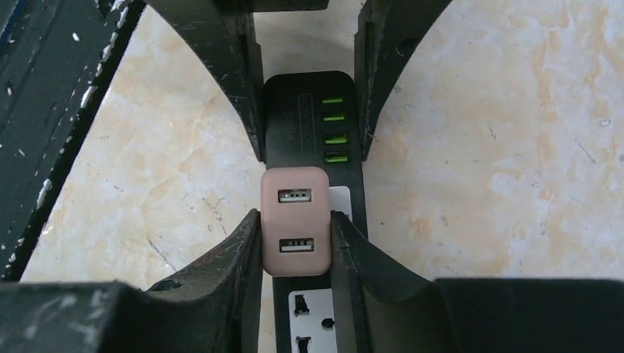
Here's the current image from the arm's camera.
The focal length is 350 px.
How far does point x=161, y=240 sit from point x=285, y=253, in m? Roughly is fine.
0.11 m.
Which is further off, point x=285, y=253 or point x=177, y=312?
Point x=285, y=253.
Distance between point x=512, y=206 and point x=8, y=210 please
[m] Roughly is fine.
0.30 m.
